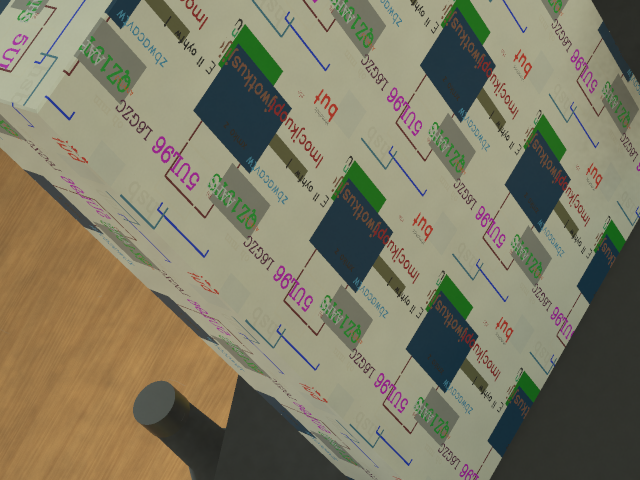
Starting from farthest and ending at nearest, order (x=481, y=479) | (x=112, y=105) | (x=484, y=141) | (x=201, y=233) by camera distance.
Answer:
1. (x=481, y=479)
2. (x=484, y=141)
3. (x=201, y=233)
4. (x=112, y=105)

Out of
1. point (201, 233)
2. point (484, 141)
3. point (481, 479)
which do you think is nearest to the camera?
point (201, 233)

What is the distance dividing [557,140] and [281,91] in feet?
0.538

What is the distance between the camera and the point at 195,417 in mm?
1060

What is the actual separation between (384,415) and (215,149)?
0.149 metres

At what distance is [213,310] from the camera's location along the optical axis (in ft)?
1.982

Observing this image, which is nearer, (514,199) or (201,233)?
(201,233)

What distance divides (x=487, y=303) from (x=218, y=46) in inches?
7.57

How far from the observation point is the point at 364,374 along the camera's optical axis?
646mm

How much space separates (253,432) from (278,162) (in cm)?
24.4

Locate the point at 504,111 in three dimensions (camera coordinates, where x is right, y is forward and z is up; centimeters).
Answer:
(7.1, 67.0, 5.0)

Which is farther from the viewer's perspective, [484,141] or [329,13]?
[484,141]

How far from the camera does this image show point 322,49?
1.928 ft

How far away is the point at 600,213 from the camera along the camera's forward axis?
736 mm

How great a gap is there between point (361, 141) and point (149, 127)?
0.329 ft

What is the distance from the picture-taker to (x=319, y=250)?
2.004 feet

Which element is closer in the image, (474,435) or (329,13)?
(329,13)

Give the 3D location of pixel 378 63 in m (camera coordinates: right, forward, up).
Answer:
(0.021, 0.610, 0.062)

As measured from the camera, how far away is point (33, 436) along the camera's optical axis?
2.496m

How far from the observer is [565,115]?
2.298ft

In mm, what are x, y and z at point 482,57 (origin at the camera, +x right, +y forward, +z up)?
(61, 652, 68)

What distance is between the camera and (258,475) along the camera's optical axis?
30.89 inches

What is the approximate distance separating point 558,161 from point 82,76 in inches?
9.97
